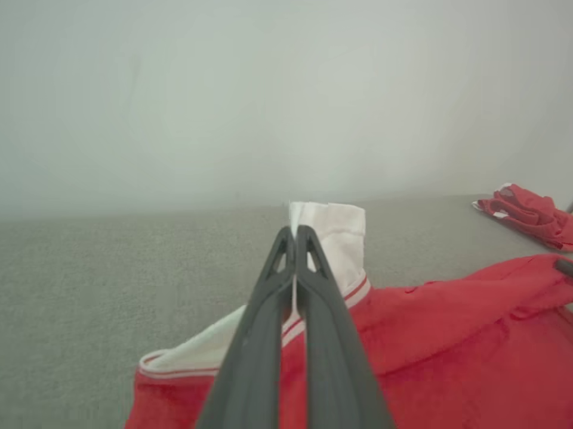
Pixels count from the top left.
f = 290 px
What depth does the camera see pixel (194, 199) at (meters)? 0.499 m.
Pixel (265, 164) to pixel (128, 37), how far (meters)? 0.258 m.
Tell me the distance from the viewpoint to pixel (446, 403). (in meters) 0.215 m.
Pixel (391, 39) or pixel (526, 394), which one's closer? Pixel (526, 394).
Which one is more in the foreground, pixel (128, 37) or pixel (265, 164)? Pixel (128, 37).
